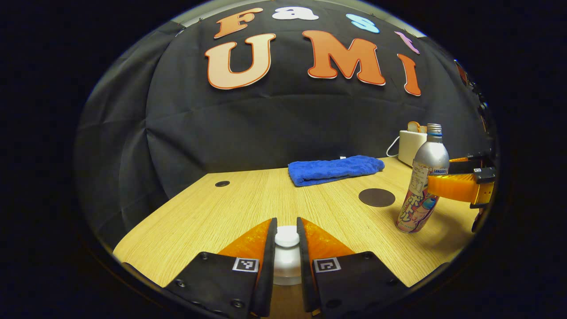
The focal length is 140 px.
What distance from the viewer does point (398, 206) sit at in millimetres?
228

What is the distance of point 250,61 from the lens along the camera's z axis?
0.42 meters

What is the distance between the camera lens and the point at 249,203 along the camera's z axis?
13.45 inches

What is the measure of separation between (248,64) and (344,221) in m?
0.66

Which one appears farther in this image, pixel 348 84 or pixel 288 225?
pixel 348 84

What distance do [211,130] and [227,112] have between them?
0.11 meters

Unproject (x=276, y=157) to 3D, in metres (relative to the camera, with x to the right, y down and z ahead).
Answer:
(-0.032, -0.021, 0.586)

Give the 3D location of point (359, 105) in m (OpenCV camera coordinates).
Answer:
(0.306, -0.263, 0.476)

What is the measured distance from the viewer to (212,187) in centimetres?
45.5

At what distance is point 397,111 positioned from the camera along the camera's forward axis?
47.0 centimetres

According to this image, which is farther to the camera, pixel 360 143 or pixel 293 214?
pixel 360 143

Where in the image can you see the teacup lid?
(286, 236)

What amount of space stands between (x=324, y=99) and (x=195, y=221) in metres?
0.60

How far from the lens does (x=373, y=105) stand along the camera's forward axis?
47.3cm

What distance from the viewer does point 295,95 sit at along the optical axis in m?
0.48

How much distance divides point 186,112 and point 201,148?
0.20 meters

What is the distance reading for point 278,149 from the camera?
57.0 cm
